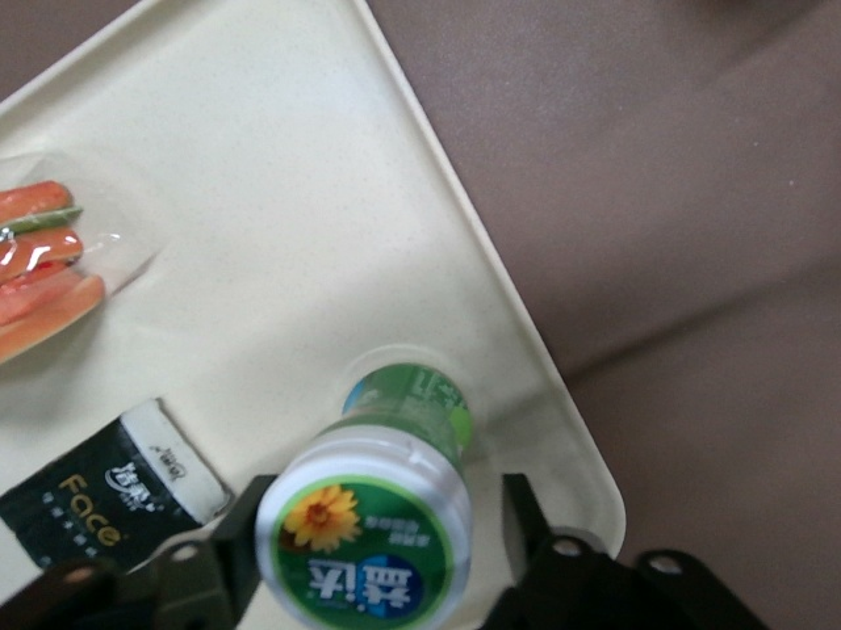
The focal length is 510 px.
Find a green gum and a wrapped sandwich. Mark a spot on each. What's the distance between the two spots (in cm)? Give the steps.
Green gum: at (375, 504), depth ≈ 12.0 cm
Wrapped sandwich: at (40, 269), depth ≈ 18.6 cm
Gap across the image ≈ 14.5 cm
Depth gap = 18.6 − 12.0 = 6.6 cm
Straight-line distance = √(gap across the image² + depth gap²) = √(14.5² + 6.6²) = 15.9 cm
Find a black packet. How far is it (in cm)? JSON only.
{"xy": [112, 492], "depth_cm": 19.2}
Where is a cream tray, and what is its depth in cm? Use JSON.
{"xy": [264, 197], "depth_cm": 19.2}
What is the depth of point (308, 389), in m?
0.206
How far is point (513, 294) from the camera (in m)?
0.187
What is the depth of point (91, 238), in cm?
20.2
